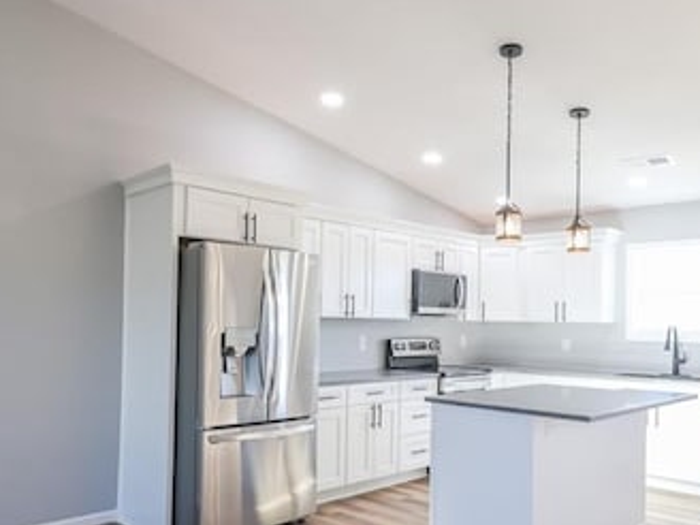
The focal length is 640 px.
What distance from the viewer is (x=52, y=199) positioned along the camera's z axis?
12.7ft

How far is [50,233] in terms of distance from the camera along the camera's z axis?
3840mm

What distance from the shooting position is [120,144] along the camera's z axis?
425 cm

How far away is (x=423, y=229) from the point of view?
6107 millimetres

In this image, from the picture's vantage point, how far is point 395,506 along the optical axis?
4.62 metres

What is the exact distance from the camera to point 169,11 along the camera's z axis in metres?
3.96

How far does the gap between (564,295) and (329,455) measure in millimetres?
3025

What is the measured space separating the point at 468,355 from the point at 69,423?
14.6 ft

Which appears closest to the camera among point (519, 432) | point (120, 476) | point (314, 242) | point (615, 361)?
point (519, 432)

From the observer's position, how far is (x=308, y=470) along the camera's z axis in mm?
4166

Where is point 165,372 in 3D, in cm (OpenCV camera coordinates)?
(-113, 67, 374)

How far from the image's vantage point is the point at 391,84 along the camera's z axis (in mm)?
4537

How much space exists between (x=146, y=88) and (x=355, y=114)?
5.11 ft

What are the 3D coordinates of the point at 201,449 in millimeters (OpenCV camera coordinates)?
(-877, 1099, 3600)

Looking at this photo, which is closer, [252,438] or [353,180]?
[252,438]

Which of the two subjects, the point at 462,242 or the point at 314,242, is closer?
the point at 314,242

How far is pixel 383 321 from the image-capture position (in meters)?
6.07

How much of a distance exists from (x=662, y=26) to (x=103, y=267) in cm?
343

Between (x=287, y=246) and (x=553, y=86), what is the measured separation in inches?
76.7

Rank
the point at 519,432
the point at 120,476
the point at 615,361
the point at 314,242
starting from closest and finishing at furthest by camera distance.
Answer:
the point at 519,432 → the point at 120,476 → the point at 314,242 → the point at 615,361

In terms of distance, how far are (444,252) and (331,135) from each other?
1.68 metres

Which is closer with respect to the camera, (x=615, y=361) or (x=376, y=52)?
(x=376, y=52)

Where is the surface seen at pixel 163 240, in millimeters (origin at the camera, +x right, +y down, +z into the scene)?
(-1147, -128, 3842)
